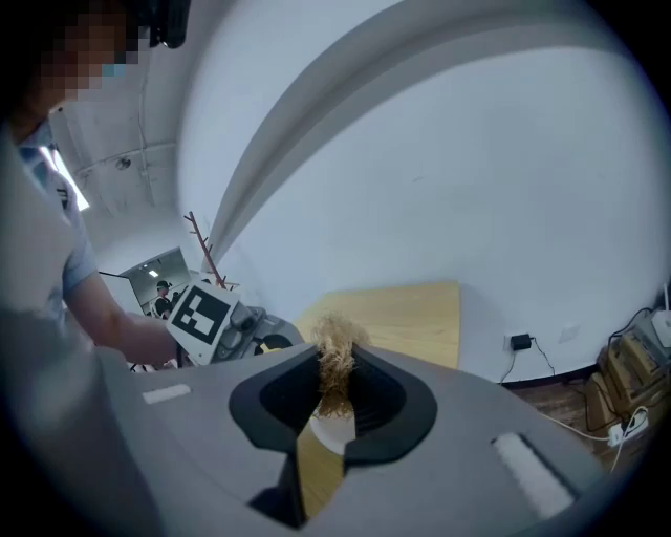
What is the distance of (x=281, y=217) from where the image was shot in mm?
776

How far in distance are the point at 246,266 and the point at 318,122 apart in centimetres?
124.5

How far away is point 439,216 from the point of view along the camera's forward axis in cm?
40.6

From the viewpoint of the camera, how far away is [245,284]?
152.7 cm

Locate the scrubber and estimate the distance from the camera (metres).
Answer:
[337, 352], 0.093 metres

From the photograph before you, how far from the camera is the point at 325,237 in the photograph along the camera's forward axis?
2.210ft

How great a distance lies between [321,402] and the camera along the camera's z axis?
0.294 ft

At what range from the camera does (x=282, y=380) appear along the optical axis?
0.061 meters

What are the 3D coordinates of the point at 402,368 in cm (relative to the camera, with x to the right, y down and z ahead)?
(3.2, 5.1, 6.7)

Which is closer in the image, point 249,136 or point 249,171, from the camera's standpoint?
point 249,136

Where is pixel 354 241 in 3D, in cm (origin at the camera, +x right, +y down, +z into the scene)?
(6.8, -8.9, 60.4)

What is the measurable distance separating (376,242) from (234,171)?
28.54 inches

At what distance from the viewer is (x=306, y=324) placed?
572mm

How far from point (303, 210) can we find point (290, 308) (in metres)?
0.769

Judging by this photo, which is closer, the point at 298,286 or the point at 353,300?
the point at 353,300

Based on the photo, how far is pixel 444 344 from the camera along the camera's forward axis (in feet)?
0.829

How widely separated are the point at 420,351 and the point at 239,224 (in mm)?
1303

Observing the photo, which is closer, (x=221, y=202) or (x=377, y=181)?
(x=377, y=181)
